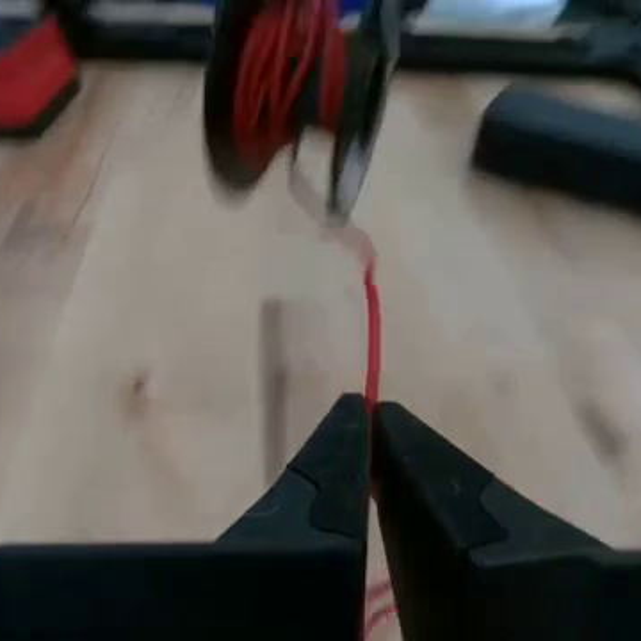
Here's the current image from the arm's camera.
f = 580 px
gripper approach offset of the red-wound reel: 0.07m.
